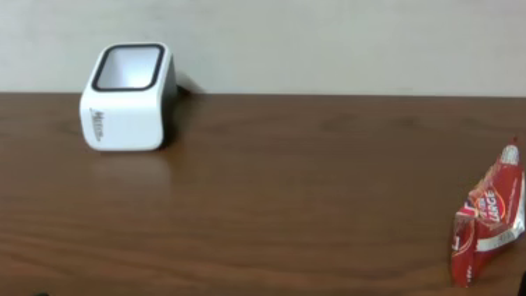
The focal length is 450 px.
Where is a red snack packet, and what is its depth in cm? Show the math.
Position in the image: (489, 222)
Endpoints: (468, 199), (515, 236)
Apparent span = √((515 - 468)² + (236 - 199)²) = 60 px
Real span ≈ 4.5 cm
Distance from the camera = focal length · real span / apparent span = 450 · 4.5 / 60 = 33.8 cm
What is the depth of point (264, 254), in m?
0.351
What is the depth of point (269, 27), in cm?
56.7
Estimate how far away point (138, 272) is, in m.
0.339
